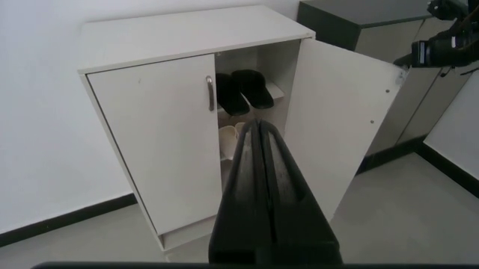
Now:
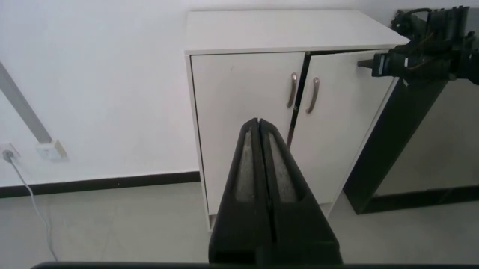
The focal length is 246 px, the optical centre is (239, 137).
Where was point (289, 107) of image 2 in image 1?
[212, 110]
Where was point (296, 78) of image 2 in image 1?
[212, 80]
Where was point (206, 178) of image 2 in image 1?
[144, 199]
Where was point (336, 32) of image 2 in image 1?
[244, 29]
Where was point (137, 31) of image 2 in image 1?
[26, 51]
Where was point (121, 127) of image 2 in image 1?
[36, 162]
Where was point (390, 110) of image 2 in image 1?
hidden
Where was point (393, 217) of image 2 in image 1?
hidden
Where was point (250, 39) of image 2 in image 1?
[154, 47]
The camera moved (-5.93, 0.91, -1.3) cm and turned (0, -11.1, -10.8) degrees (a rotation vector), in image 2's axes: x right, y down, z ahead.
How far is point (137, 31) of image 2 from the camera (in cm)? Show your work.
Same point in image 1: (26, 51)
Lens distortion: small
With the camera's turn undone = (26, 51) rotated by (0, 11.1, 10.8) degrees = (114, 32)
Parallax in x = 114 - 137 = -23 px
Pixels from centre = 114 - 239 = -125 px
Depth = (focal length · move right - pixels from centre · move ahead) / parallax = (246 · (-5.93) - (-125) · (-1.3)) / (-23) = (-1458.78 - 162.5) / (-23) = -1621.28 / (-23) = 70.5 cm
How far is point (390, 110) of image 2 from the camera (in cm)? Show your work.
Same point in image 1: hidden, so can't triangulate
Depth by eye ≈ 81.1 cm
